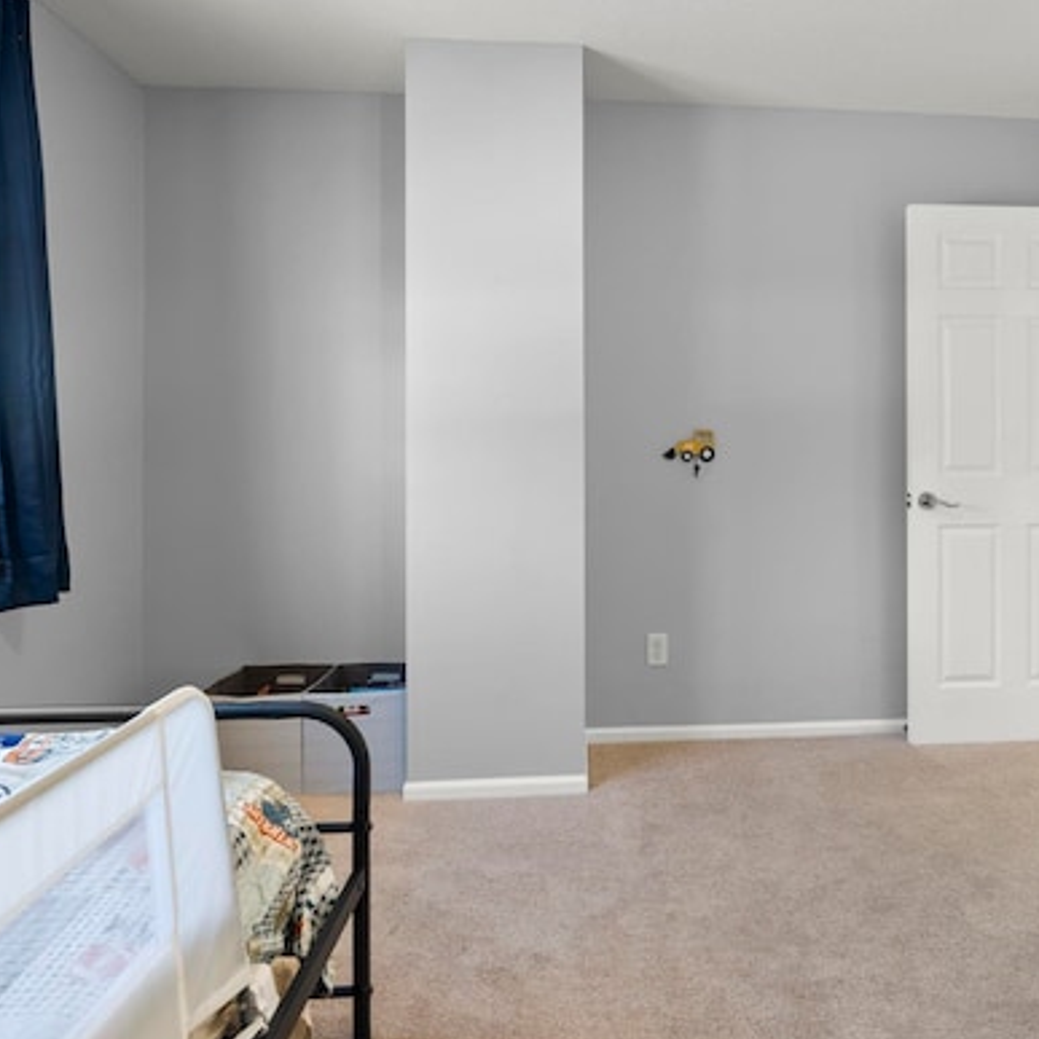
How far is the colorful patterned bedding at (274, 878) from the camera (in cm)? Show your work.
Edge pixels: (271, 779), (296, 958)
Real size ≈ 27.9 cm
Apparent size = sqrt((296 - 271)^2 + (958 - 779)^2) = 181 px
Focal length ≈ 890 px
Depth = focal length * real size / apparent size = 890 * 27.9 / 181 = 137.2 cm
